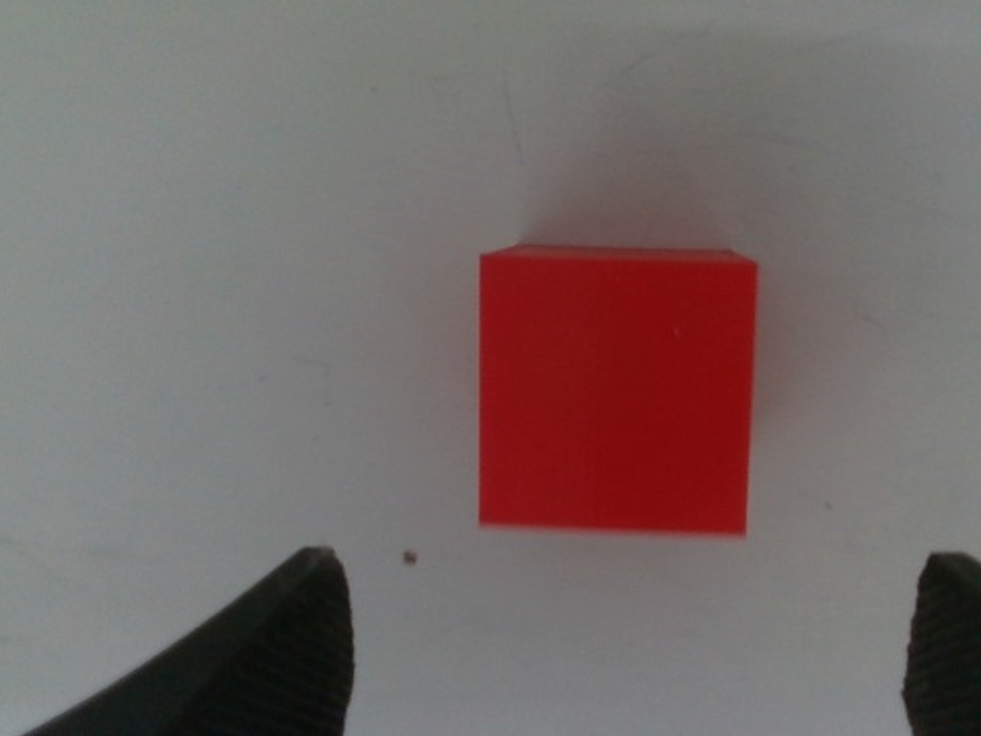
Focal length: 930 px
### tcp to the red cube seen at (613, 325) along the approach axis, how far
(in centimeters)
approx. 5.7 cm

